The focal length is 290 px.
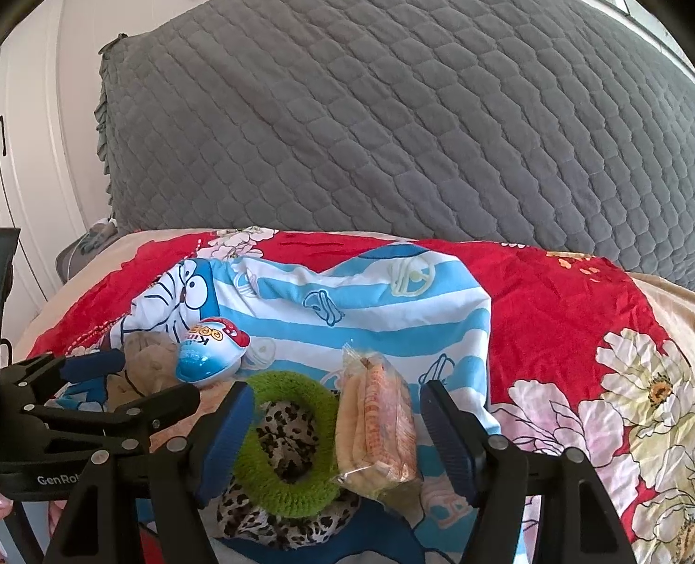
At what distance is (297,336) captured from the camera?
23.8 cm

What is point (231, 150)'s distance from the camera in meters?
0.451

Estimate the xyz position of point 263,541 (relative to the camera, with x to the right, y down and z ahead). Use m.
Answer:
(-0.041, 0.127, 0.094)

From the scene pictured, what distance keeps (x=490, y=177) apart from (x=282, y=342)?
373mm

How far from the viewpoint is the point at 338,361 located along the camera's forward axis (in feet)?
0.700

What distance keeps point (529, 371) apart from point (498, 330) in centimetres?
4.8

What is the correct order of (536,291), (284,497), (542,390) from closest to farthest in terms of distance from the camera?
1. (284,497)
2. (542,390)
3. (536,291)

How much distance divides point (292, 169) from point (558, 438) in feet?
1.592

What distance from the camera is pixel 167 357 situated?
0.604ft

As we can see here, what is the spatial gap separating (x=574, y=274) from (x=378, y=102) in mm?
354

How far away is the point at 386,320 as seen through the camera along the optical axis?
213mm

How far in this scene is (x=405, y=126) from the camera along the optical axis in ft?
1.245

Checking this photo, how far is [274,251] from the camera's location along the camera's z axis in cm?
36.7

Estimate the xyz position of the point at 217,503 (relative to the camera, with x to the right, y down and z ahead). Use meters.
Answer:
(-0.065, 0.109, 0.100)

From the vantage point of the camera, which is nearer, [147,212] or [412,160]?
[412,160]

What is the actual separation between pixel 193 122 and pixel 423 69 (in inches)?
16.37

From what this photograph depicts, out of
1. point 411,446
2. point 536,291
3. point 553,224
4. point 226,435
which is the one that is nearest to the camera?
point 226,435

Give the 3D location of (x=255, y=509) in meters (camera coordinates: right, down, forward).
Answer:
(-0.044, 0.108, 0.100)

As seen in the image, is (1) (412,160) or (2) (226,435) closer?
(2) (226,435)

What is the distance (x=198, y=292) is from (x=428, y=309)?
22.0 cm

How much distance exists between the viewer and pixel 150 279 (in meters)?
0.343

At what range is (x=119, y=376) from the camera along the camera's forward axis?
15.7 centimetres

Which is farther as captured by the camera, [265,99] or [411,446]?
[265,99]
